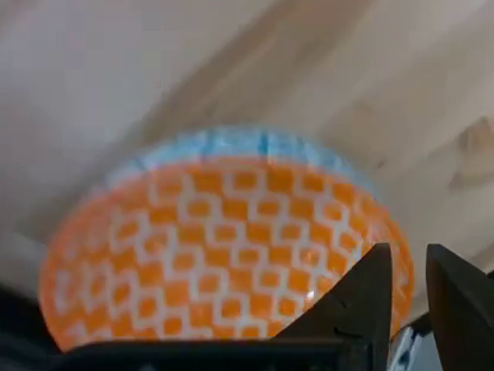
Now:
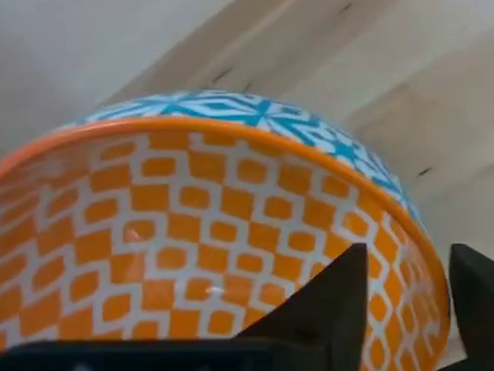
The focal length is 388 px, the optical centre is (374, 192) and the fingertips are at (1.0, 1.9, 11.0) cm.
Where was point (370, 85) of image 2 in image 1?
[331, 104]
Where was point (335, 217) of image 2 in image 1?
[318, 211]
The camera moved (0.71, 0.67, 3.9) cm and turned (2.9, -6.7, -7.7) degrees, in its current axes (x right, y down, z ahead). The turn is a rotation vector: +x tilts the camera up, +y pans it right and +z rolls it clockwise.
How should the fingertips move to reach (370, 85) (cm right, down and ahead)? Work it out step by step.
In image 1: (331, 104)
Lens distortion: small
Without the rotation = (331, 104) rotated by (-2.9, 6.7, 7.7) degrees = (387, 123)
Parallax in y = 123 − 85 = 38 px
Pixels from centre = 123 − 192 = -69 px
Depth = (focal length × move down − pixels from centre × move ahead) ÷ parallax = (388 × 0.67 − (-69) × 3.9) ÷ 38 = (259.96 − (-269.1)) ÷ 38 = 529.06 ÷ 38 = 13.9 cm
Right of the camera = (x − centre x) × depth ÷ focal length = (370 − 374) × 13.9 ÷ 388 = -0.1 cm
Down from the camera = (y − centre y) × depth ÷ focal length = (85 − 192) × 13.9 ÷ 388 = -3.8 cm
Offset = (right, down, depth) − fingertips = (-0.1, -3.8, 13.9) − (1.0, 1.9, 11.0) = (-1.1, -5.7, 2.9) cm
Between the fingers? no
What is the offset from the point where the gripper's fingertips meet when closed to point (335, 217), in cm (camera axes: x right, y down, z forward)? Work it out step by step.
In image 1: (318, 211)
Lens distortion: small
Without the rotation = (318, 211) rotated by (-2.9, 6.7, 7.7) degrees = (360, 226)
Parallax in x = 360 − 335 = 25 px
Pixels from centre = 360 − 374 = -14 px
Depth = (focal length × move right − pixels from centre × move ahead) ÷ parallax = (388 × 0.71 − (-14) × 3.9) ÷ 25 = (275.48 − (-54.6)) ÷ 25 = 330.08 ÷ 25 = 13.2 cm
Right of the camera = (x − centre x) × depth ÷ focal length = (335 − 374) × 13.2 ÷ 388 = -1.3 cm
Down from the camera = (y − centre y) × depth ÷ focal length = (217 − 192) × 13.2 ÷ 388 = 0.9 cm
Offset = (right, down, depth) − fingertips = (-1.3, 0.9, 13.2) − (1.0, 1.9, 11.0) = (-2.3, -1.0, 2.2) cm
Between the fingers? no
